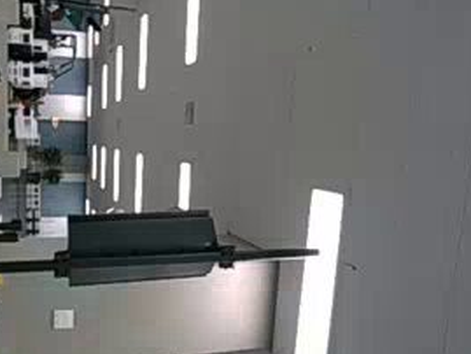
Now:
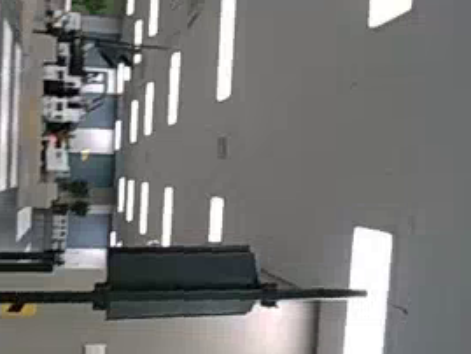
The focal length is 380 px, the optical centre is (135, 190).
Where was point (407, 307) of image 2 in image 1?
[356, 264]
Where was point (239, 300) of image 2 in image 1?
[197, 263]
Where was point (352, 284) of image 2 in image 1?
[309, 244]
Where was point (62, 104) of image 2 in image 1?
[28, 69]
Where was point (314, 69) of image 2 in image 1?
[277, 32]
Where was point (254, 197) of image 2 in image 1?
[220, 162]
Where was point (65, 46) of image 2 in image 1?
[29, 7]
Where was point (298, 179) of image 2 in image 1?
[261, 143]
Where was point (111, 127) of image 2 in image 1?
[82, 92]
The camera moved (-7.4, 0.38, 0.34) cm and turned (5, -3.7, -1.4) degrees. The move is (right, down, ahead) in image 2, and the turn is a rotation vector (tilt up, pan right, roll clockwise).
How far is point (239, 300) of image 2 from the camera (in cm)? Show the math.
In image 1: (197, 263)
Lens distortion: small
Corrected for the turn = (197, 263) rotated by (-5, 3.7, 1.4) degrees = (222, 301)
Shift in x = 222 - 239 = -17 px
Pixels from centre = 222 - 135 = 87 px
Depth = (focal length × move right - pixels from centre × move ahead) / shift = (380 × (-7.4) - 87 × 0.34) / (-17) = (-2812 - 29.58) / (-17) = -2841.58 / (-17) = 167.2 cm
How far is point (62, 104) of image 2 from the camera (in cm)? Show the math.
In image 1: (28, 69)
Lens distortion: small
Corrected for the turn = (28, 69) rotated by (-5, 3.7, 1.4) degrees = (59, 104)
Shift in x = 59 - 62 = -3 px, too small to triangulate
Depth ≈ 879.1 cm
